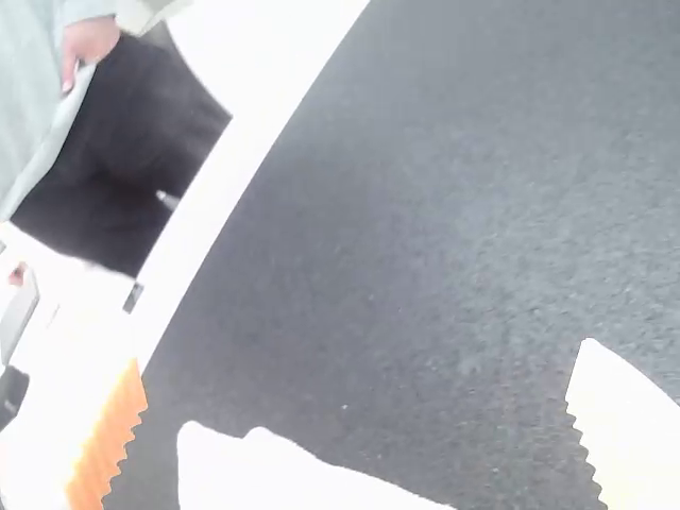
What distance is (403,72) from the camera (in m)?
0.598

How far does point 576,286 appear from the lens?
1.114ft

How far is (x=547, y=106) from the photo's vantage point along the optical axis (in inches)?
16.96

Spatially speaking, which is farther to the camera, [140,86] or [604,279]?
[140,86]

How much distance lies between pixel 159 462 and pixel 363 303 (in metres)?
0.271

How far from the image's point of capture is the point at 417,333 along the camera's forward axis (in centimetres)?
40.8

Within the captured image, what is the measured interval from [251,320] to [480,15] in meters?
0.396

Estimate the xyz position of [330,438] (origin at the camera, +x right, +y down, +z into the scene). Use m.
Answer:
(-0.012, 0.124, 0.409)

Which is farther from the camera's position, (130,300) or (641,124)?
(130,300)

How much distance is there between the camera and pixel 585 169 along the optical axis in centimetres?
37.6

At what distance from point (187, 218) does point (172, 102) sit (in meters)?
0.288

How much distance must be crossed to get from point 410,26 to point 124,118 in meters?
0.514

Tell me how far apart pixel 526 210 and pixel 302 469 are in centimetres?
23.5

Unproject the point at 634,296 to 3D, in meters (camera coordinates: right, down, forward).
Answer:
(0.169, 0.018, 0.307)

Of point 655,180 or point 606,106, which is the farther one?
point 606,106

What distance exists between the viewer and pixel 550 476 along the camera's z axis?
288 mm

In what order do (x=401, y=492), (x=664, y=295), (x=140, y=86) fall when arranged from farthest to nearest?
(x=140, y=86) > (x=401, y=492) > (x=664, y=295)

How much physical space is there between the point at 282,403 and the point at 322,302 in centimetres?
9.2

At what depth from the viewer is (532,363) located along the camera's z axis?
1.096ft

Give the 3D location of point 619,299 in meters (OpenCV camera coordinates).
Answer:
(0.161, 0.019, 0.314)

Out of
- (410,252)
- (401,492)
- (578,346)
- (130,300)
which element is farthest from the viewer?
(130,300)

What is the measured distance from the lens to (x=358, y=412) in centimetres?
40.6

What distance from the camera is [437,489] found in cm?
33.2
